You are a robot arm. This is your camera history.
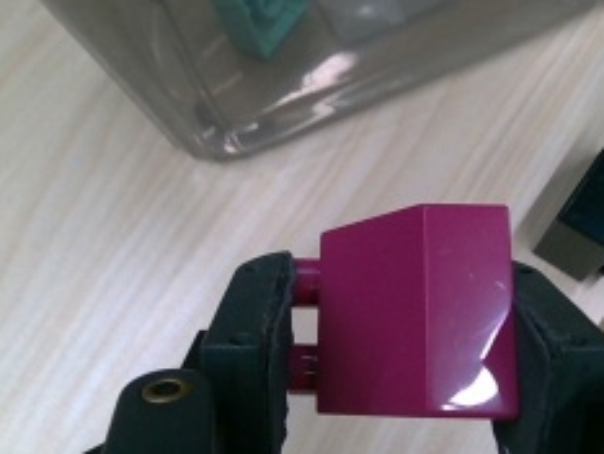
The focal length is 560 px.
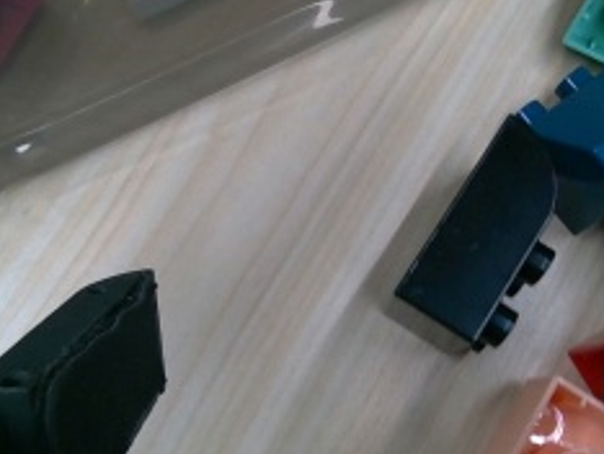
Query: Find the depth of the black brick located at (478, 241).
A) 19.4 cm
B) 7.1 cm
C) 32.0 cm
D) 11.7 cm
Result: D
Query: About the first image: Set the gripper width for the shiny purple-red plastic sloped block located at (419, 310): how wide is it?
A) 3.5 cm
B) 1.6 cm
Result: A
